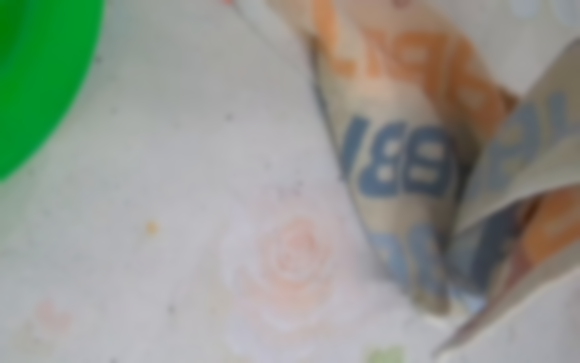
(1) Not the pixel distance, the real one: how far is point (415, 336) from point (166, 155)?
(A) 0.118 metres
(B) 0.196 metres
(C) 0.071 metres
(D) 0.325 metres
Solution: B
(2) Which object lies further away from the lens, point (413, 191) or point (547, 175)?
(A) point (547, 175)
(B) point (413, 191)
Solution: B
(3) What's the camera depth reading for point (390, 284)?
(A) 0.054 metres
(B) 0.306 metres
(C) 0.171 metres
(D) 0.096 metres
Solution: B
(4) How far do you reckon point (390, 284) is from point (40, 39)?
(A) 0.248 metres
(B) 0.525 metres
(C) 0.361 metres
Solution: A
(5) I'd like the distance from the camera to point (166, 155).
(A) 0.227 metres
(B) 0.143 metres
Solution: A
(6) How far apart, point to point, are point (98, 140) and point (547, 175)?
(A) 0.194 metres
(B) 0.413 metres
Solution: A
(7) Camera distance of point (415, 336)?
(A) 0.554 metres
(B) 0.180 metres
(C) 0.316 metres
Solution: C
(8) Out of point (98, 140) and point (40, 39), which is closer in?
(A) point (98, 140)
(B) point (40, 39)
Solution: B
